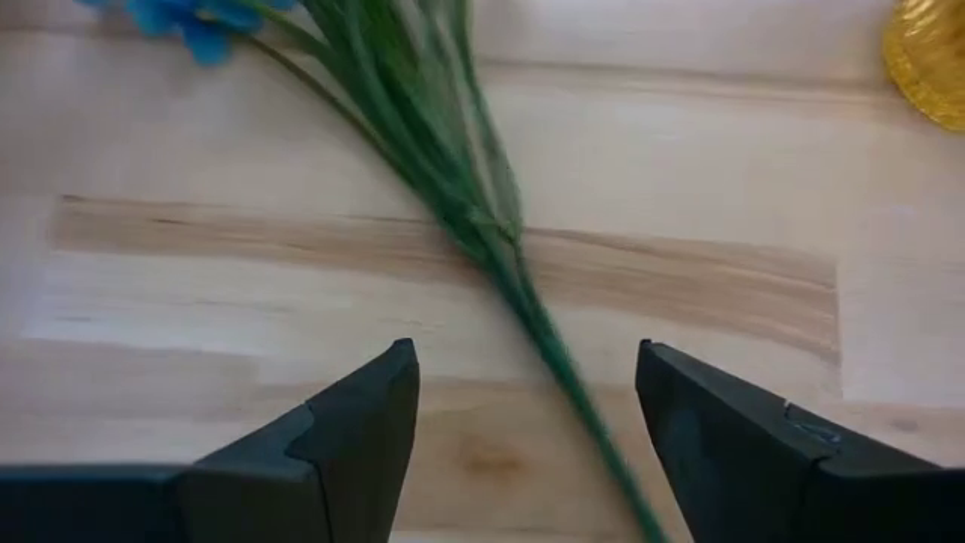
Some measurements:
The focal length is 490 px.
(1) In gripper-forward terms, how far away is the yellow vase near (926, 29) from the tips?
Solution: About 2.4 in.
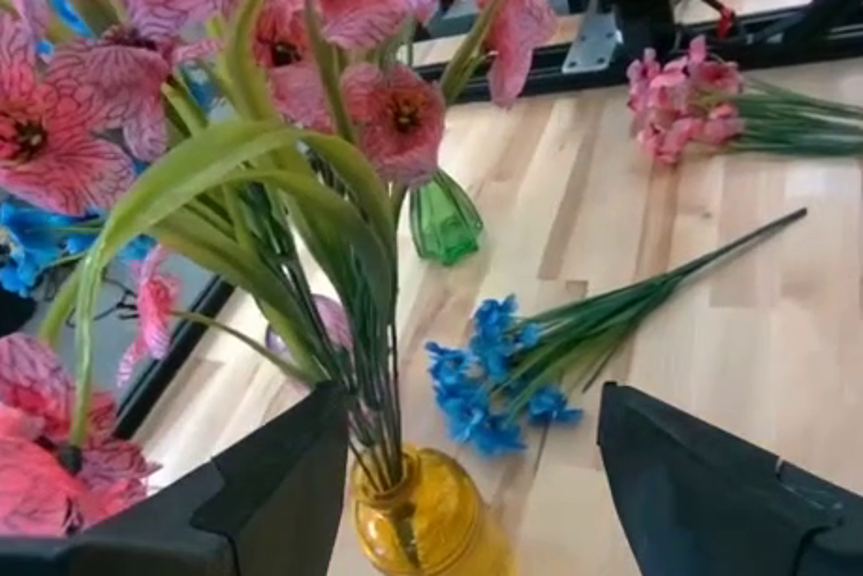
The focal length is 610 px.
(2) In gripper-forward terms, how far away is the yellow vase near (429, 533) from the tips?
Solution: About 5.3 in.
